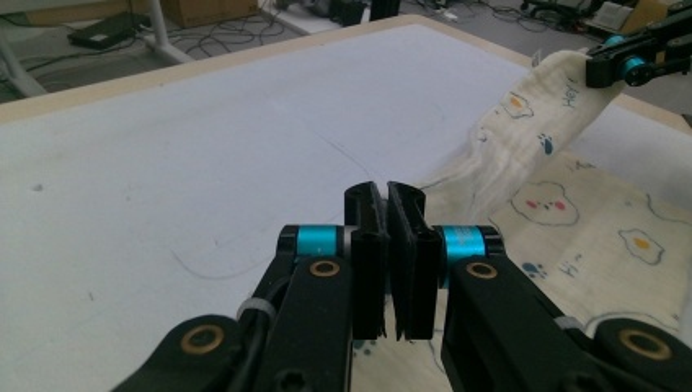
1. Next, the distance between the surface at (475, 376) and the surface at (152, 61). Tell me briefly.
Between the surface at (475, 376) and the surface at (152, 61), the distance is 2.042 meters.
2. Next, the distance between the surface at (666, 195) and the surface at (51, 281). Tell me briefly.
Between the surface at (666, 195) and the surface at (51, 281), the distance is 0.436 meters.
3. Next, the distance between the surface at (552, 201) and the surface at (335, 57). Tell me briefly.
Between the surface at (552, 201) and the surface at (335, 57), the distance is 0.284 meters.
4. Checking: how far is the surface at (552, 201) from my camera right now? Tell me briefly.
From the viewpoint of this photo, the surface at (552, 201) is 0.270 meters away.
